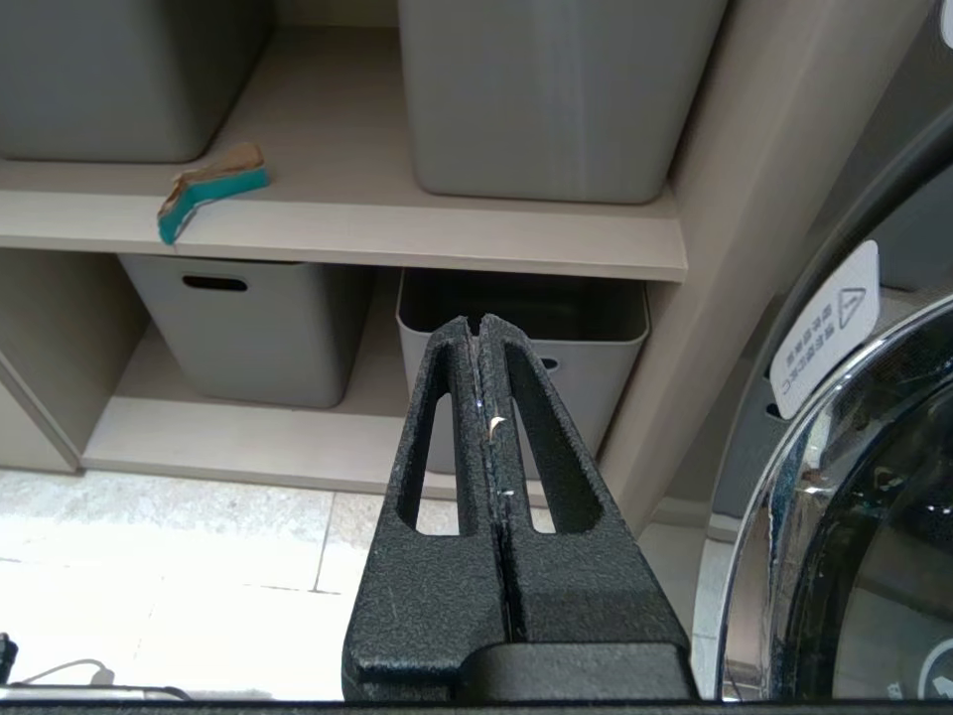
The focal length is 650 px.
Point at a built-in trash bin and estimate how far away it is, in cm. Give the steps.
Pixel: (258, 321)
Edge pixels: (156, 324), (359, 338)
Span in the image = √((359 − 156)² + (338 − 324)²) = 203 px
Actual span ≈ 27.4 cm
Depth = focal length × actual span ÷ span in the image = 650 × 27.4 ÷ 203 = 87.7 cm
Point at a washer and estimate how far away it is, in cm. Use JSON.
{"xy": [884, 490], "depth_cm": 29.0}
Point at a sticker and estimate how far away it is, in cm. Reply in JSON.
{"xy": [837, 321], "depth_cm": 30.9}
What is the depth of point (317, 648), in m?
0.776
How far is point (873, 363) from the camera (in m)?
0.276
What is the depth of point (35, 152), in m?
0.660
